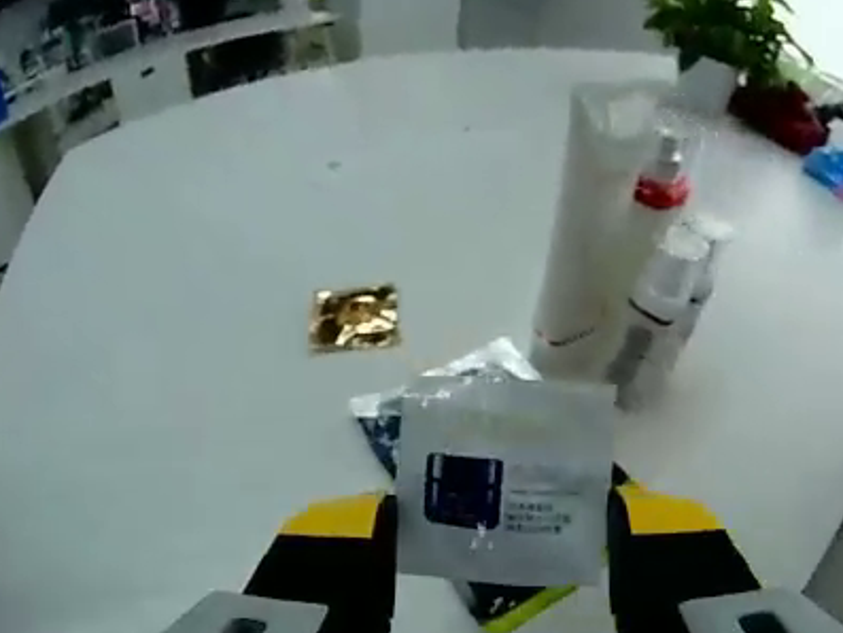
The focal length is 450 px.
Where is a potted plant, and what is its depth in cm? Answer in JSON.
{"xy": [729, 35], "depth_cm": 67.9}
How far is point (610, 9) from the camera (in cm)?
222.0
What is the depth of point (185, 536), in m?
0.183
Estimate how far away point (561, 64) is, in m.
1.044
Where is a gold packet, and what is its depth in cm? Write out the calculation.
Location: (355, 317)
Edge pixels: (311, 322), (398, 314)
Span in the image = √((398 - 311)² + (322 - 314)²) = 87 px
True span ≈ 6.5 cm
Distance from the camera = focal length · true span / span in the image = 450 · 6.5 / 87 = 33.6 cm
